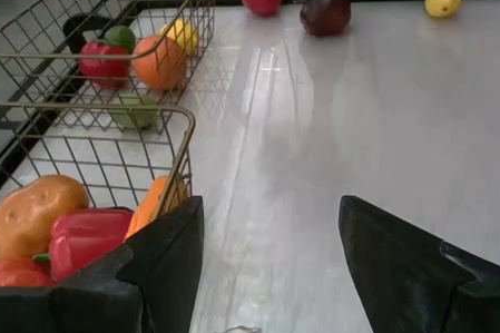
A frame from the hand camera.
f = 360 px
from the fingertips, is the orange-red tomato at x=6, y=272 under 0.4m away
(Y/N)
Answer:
Y
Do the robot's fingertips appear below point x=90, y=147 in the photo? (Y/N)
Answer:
Y
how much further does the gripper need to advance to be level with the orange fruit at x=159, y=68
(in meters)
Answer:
0.376
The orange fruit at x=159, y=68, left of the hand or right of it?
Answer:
left
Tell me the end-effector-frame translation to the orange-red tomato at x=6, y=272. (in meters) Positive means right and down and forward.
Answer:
(-0.180, 0.116, 0.117)
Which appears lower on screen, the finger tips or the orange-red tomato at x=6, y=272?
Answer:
the orange-red tomato at x=6, y=272
